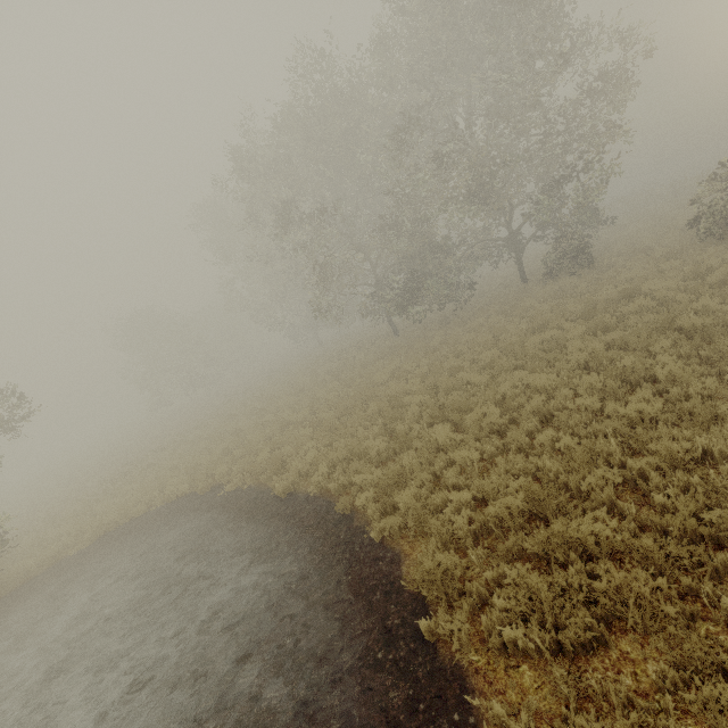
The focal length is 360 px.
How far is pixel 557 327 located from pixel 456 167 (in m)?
8.27

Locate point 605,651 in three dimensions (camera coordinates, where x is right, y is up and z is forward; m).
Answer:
(2.47, -2.94, 3.73)

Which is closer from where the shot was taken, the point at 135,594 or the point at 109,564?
the point at 135,594

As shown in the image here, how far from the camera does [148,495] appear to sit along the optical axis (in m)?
15.0

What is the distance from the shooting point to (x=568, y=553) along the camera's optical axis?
463 cm

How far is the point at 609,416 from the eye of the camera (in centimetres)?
721

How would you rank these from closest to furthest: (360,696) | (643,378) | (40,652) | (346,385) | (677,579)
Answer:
(677,579) → (360,696) → (643,378) → (40,652) → (346,385)

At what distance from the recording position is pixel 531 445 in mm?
7562

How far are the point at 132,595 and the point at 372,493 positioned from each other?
22.0ft

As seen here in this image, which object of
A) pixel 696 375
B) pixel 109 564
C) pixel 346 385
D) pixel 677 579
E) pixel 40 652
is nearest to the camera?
pixel 677 579

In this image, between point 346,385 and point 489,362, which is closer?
point 489,362

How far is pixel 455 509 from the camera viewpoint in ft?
21.0

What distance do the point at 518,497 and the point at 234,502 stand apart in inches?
358

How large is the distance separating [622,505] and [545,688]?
2.57m

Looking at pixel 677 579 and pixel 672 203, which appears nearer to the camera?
pixel 677 579

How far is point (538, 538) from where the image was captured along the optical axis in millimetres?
5070

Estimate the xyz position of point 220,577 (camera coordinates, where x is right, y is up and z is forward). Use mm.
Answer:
(-3184, -4720, 8055)

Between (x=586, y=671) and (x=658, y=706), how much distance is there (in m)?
0.58

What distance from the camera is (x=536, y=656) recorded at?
12.5 ft

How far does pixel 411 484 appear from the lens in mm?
7695

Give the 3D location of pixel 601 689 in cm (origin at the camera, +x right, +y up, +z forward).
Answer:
(221, -304, 340)

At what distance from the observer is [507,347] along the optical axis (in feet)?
41.1
